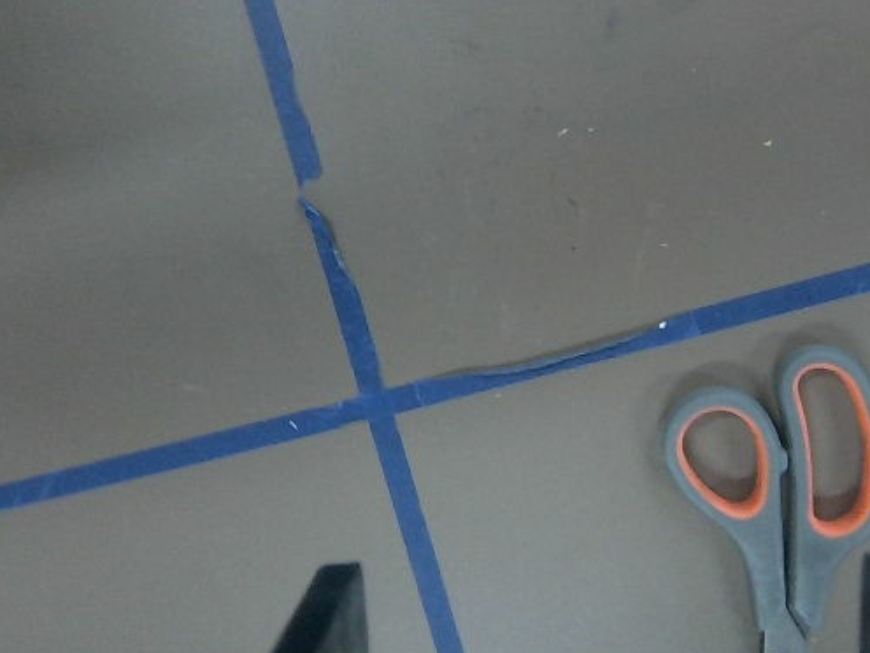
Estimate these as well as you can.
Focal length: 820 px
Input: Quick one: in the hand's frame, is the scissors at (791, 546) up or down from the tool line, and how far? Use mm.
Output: Down 50 mm
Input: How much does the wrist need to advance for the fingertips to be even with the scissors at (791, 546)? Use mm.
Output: 126 mm
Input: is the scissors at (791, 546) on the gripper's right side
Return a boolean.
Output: True
